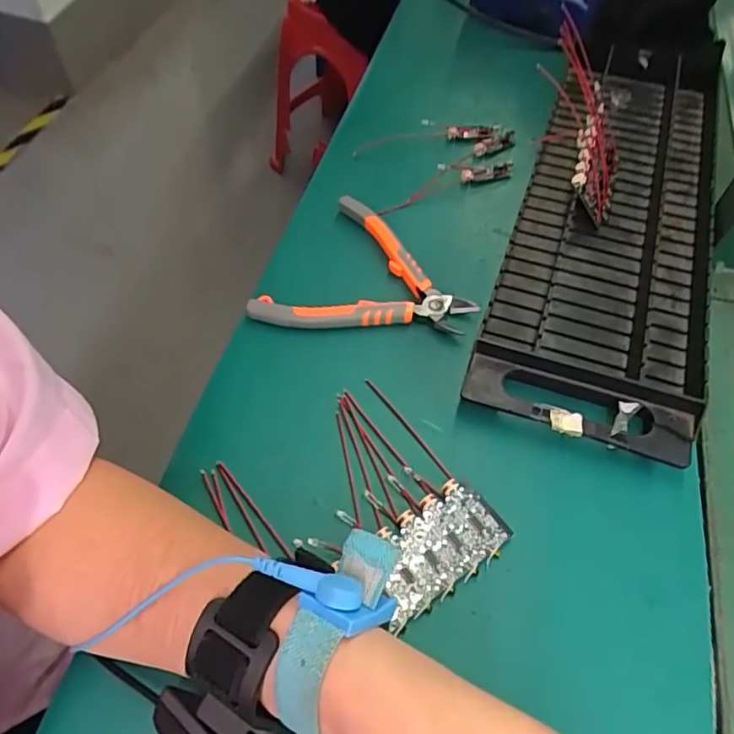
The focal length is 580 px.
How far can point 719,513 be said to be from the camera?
1.058ft

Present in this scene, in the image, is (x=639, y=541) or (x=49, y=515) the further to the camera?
(x=639, y=541)

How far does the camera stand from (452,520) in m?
0.31

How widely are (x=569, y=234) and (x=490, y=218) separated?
6.2cm

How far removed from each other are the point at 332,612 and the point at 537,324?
0.855 feet

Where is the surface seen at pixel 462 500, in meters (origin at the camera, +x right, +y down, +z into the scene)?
(0.053, 0.074, 0.320)

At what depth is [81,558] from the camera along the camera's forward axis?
247 mm

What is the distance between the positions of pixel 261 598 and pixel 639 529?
218mm

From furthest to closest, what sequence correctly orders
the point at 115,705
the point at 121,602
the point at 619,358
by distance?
the point at 619,358 > the point at 115,705 > the point at 121,602

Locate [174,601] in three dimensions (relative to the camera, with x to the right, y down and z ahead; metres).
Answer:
(-0.075, 0.091, 0.224)

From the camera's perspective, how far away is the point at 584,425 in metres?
0.34

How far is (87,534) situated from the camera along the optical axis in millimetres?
249

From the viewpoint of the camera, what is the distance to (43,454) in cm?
25.3

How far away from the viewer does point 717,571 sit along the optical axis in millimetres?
308

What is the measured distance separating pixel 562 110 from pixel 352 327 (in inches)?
11.79

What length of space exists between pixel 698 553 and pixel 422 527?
0.15m

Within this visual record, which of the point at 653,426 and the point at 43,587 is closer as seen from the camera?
the point at 43,587

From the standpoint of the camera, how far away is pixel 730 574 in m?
0.31

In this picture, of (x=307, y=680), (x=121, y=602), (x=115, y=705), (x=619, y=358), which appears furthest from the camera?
(x=619, y=358)

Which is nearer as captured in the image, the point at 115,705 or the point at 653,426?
the point at 115,705

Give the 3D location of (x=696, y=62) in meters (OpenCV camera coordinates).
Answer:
(0.282, -0.260, 0.495)

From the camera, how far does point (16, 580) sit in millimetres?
252

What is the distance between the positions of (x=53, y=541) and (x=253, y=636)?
0.11 meters
